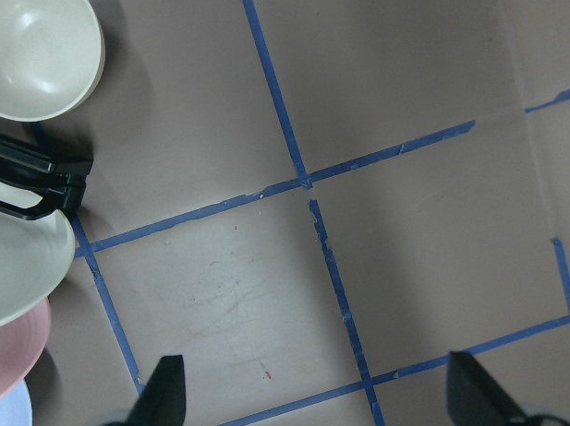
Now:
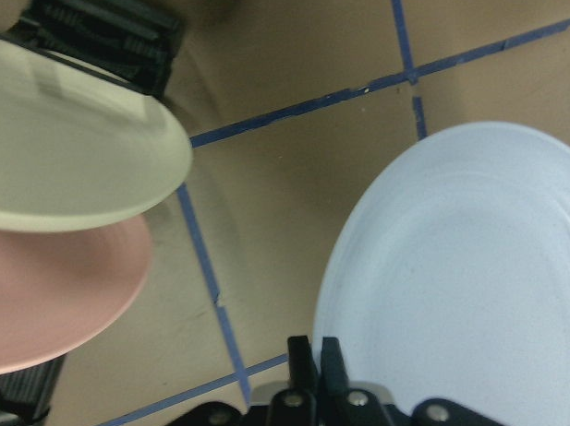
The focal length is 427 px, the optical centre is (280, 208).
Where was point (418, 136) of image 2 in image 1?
[318, 235]
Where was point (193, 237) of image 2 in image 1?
[111, 322]
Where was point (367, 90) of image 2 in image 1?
[262, 196]
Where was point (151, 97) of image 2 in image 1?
[58, 211]
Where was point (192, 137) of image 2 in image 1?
[107, 240]
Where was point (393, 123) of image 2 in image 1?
[290, 223]
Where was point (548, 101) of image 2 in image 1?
[456, 199]
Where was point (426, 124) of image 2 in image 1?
[324, 224]
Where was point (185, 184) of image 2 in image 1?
[103, 278]
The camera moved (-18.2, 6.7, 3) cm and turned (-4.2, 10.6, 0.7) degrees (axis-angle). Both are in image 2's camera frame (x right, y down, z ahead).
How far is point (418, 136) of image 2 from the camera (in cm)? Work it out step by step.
Match in image 1: (318, 235)
Lens distortion: small
Corrected for the turn = (318, 235) rotated by (4.2, -10.6, -0.7) degrees = (239, 204)
Parallax in x = 239 - 418 = -179 px
Pixels from centre = 239 - 280 = -41 px
Depth = (focal length * move right - pixels from centre * move ahead) / parallax = (427 * (-18.2) - (-41) * 3) / (-179) = (-7771.4 - (-123)) / (-179) = -7648.4 / (-179) = 42.7 cm
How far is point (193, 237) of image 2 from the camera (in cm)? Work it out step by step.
Match in image 1: (111, 322)
Lens distortion: small
Corrected for the turn = (111, 322) rotated by (4.2, -10.6, -0.7) degrees = (17, 301)
Parallax in x = 17 - 193 = -176 px
Pixels from centre = 17 - 280 = -263 px
Depth = (focal length * move right - pixels from centre * move ahead) / parallax = (427 * (-18.2) - (-263) * 3) / (-176) = (-7771.4 - (-789)) / (-176) = -6982.4 / (-176) = 39.7 cm
